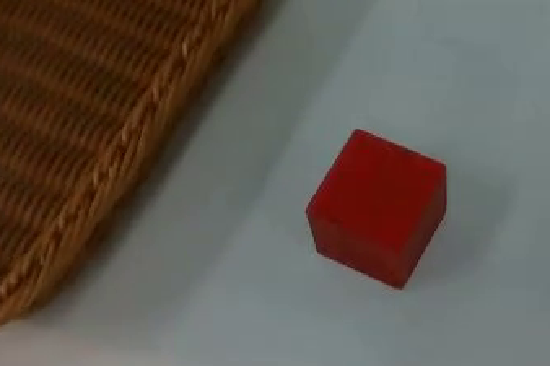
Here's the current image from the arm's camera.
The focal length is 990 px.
With the gripper fingers opening to 0.08 meters, is the red cube at (376,210) too wide to fit between them? (yes/no)
Answer: no
Camera stays still; the red cube at (376,210) moves. Right or left to be horizontally centred?
Answer: left
